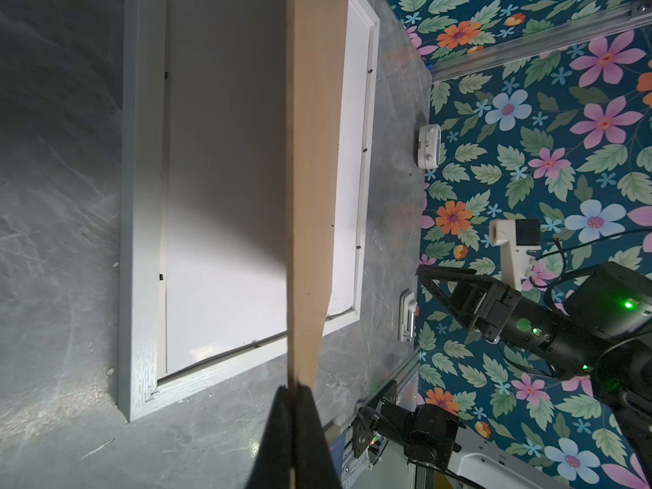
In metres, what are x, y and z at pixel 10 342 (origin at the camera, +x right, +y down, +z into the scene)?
(-0.184, 0.053, 0.138)

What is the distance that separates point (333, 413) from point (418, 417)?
0.535 ft

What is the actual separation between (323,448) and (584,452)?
3.000 ft

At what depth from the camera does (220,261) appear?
0.252m

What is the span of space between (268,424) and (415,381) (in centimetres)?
86.7

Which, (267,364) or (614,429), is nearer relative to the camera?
(267,364)

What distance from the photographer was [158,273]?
0.199m

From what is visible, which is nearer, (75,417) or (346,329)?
(75,417)

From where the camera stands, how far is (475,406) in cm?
78.3

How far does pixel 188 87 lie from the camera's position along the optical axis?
8.53 inches

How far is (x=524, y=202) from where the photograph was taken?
0.713 metres

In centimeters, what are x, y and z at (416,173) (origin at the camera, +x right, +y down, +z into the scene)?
(22.4, -16.7, 72.2)

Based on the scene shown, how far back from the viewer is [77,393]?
166mm

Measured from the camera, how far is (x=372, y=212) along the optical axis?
0.520 m

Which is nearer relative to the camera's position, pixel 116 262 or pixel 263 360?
pixel 116 262

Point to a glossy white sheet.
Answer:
[225,212]

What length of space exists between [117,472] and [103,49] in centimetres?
28.7

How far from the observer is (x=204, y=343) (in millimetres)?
245
